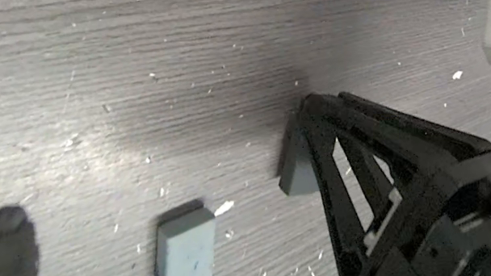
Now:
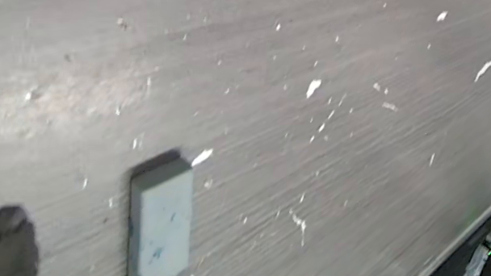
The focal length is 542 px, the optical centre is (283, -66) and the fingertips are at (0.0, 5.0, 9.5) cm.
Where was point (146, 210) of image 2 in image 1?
[171, 257]
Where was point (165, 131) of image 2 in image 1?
[190, 181]
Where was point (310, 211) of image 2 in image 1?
[328, 268]
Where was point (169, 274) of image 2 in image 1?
out of view
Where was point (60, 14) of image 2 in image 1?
[100, 68]
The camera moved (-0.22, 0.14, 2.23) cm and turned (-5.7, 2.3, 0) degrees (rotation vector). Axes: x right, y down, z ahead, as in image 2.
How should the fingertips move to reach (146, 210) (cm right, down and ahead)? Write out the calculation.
In image 1: (171, 257)
Lens distortion: small, but non-square pixels can throw off triangulation
Estimated depth ≈ 21.2 cm
Right of the camera ≈ -5.4 cm
Down from the camera ≈ 10.2 cm
Offset = (right, down, depth) − fingertips = (-5.4, 10.2, 21.2) − (0.0, 5.0, 9.5) = (-5.4, 5.2, 11.7) cm
Would closing now pinch that exact spot? no
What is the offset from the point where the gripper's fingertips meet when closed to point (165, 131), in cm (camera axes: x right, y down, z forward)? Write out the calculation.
In image 1: (190, 181)
Lens distortion: small, but non-square pixels can throw off triangulation
Estimated depth ≈ 22.3 cm
Right of the camera ≈ -4.8 cm
Down from the camera ≈ 7.6 cm
Offset = (right, down, depth) − fingertips = (-4.8, 7.6, 22.3) − (0.0, 5.0, 9.5) = (-4.8, 2.6, 12.8) cm
Would closing now pinch that exact spot? no
